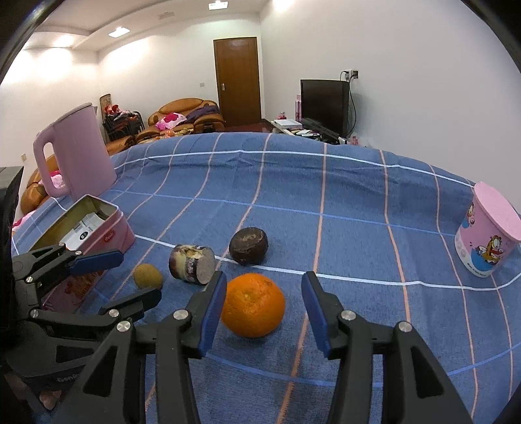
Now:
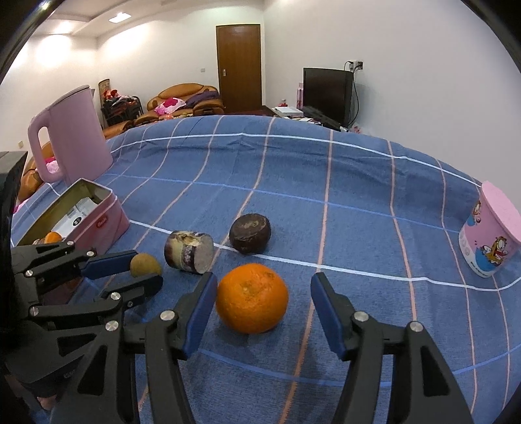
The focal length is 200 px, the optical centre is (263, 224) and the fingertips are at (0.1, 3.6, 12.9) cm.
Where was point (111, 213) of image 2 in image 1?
[118, 229]
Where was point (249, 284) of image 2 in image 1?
[250, 291]
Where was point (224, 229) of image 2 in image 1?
[225, 242]
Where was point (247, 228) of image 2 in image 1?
[245, 240]
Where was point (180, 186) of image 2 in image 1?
[182, 202]
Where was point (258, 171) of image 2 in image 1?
[256, 186]
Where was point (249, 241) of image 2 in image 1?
[247, 253]
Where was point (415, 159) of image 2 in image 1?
[407, 167]
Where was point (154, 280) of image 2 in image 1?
[154, 295]
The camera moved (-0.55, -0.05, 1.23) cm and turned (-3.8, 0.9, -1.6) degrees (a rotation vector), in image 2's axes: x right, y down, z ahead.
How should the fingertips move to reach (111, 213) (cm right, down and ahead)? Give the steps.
Match in image 1: (118, 229)
Lens distortion: too large to triangulate
Depth ≈ 17.0 cm
Right of the camera ≈ -16.3 cm
Down from the camera ≈ -1.2 cm
Offset = (right, down, depth) − fingertips = (-16.3, -1.2, 17.0) − (0.1, 3.6, 12.9) = (-16.4, -4.8, 4.1) cm
Would closing now pinch that exact spot? no
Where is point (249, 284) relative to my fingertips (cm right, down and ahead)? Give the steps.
Match in image 1: (250, 291)
Lens distortion: small
With the camera's turn undone = (250, 291) rotated by (3.8, -0.9, 1.6) degrees = (245, 276)
Disparity in y = 276 − 284 = -8 px, too small to triangulate
Depth ≈ 11.4 cm
Right of the camera = (x − centre x) × depth ÷ focal length = (249 − 263) × 11.4 ÷ 200 = -0.8 cm
Down from the camera = (y − centre y) × depth ÷ focal length = (284 − 224) × 11.4 ÷ 200 = 3.4 cm
Offset = (right, down, depth) − fingertips = (-0.8, 3.4, 11.4) − (0.1, 3.6, 12.9) = (-0.9, -0.2, -1.5) cm
Would closing now pinch that exact spot? yes
